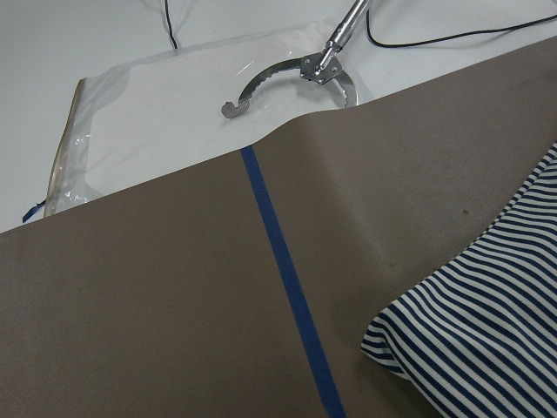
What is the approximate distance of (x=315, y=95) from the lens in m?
0.480

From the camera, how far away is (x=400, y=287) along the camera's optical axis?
244mm

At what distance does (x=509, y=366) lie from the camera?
0.195 m

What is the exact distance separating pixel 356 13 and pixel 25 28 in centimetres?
56.5

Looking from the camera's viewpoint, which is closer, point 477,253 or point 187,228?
point 477,253

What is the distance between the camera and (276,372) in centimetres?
23.4

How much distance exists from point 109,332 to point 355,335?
6.29 inches

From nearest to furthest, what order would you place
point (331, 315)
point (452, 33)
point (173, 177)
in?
point (331, 315) → point (173, 177) → point (452, 33)

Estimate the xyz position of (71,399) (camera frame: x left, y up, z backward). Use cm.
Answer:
(12.8, -11.6, -24.9)

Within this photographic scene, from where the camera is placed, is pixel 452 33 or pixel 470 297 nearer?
pixel 470 297

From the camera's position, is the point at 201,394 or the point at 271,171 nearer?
the point at 201,394

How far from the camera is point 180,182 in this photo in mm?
319

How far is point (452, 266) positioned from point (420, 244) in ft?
0.084

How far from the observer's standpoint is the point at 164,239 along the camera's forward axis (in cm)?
29.6

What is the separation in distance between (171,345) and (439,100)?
0.858 feet

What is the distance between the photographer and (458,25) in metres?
0.505

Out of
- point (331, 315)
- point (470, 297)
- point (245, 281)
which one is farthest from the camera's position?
point (245, 281)

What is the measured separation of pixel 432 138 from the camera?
0.969ft

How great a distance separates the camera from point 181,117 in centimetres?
50.0

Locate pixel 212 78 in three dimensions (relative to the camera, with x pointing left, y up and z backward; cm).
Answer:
(8.6, 17.2, -52.5)

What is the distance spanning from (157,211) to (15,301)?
0.393 feet

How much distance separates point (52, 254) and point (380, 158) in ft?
0.843

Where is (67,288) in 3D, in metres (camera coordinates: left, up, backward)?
(0.152, -0.055, -0.290)
